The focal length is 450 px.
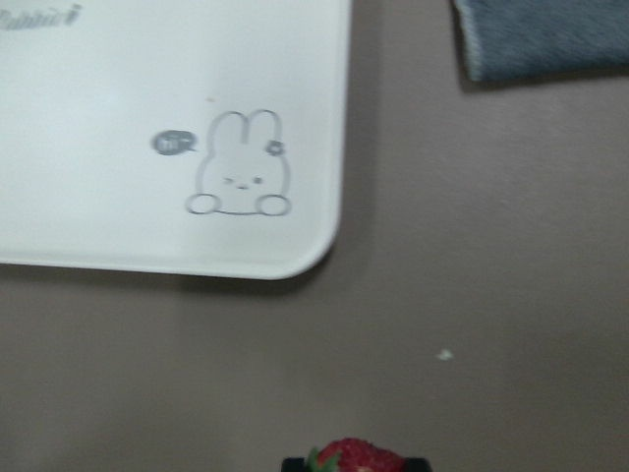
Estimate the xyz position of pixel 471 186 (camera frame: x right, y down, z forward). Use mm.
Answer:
(78, -24, 229)

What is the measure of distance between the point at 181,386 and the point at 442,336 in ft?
0.443

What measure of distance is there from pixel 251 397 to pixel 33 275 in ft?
0.504

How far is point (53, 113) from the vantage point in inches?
11.62

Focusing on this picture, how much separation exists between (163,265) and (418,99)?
164 mm

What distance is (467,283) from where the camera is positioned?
21.9 cm

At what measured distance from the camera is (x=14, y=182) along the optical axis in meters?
0.289

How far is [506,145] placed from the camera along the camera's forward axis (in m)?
0.231

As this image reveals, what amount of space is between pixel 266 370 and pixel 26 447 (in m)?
0.142

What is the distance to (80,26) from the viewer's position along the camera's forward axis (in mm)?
308

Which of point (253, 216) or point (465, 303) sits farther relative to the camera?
point (253, 216)

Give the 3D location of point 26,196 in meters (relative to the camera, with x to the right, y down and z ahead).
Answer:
(-0.181, -0.024, 0.284)

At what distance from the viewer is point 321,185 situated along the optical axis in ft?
0.800

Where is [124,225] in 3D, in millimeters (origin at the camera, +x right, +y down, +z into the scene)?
(-111, -5, 264)

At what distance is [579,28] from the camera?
0.738 ft

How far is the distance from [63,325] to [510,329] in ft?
0.784

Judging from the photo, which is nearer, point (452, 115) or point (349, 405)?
point (349, 405)

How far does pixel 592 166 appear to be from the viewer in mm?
220

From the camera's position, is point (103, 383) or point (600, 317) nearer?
point (600, 317)

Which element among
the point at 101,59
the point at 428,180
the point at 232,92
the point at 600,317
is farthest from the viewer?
the point at 101,59

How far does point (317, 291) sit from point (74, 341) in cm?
14.2

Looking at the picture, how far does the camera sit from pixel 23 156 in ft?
0.957

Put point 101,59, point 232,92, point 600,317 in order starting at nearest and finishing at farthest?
1. point 600,317
2. point 232,92
3. point 101,59
